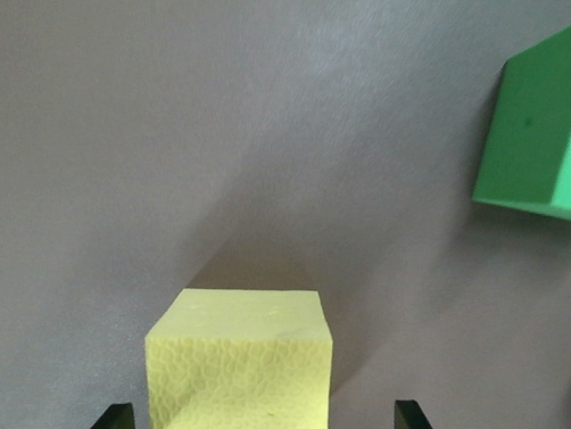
(1) Cutting away the image from the bottom up, is the green cube @ column 570, row 145 gone before the yellow block @ column 239, row 359?
Solution: No
(2) If x-coordinates increased from the right edge toward the left edge, would the yellow block @ column 239, row 359 have a lower x-coordinate than the green cube @ column 570, row 145?
Solution: No
(3) If this photo were turned upside down, which would then appear higher in it: the yellow block @ column 239, row 359 or the green cube @ column 570, row 145?
Solution: The yellow block
(4) Which side of the yellow block @ column 239, row 359, left or right as the camera sees it, would you poke so that it slides farther from the green cube @ column 570, row 145?
Solution: Right
